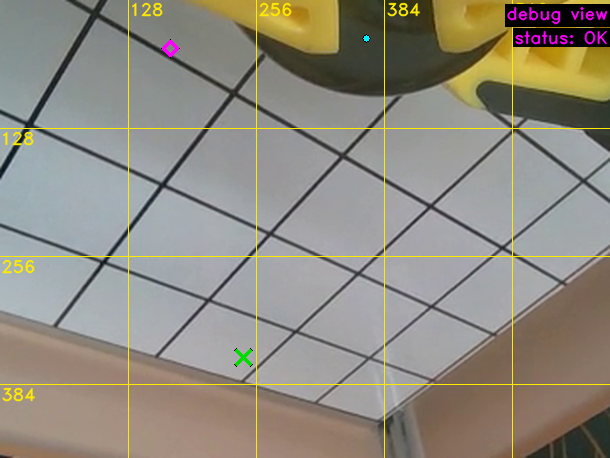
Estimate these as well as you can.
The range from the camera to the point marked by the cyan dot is 10 cm.
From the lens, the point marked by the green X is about 71 cm away.
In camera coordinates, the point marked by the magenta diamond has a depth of 46 cm.
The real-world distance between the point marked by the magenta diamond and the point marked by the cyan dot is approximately 38 cm.
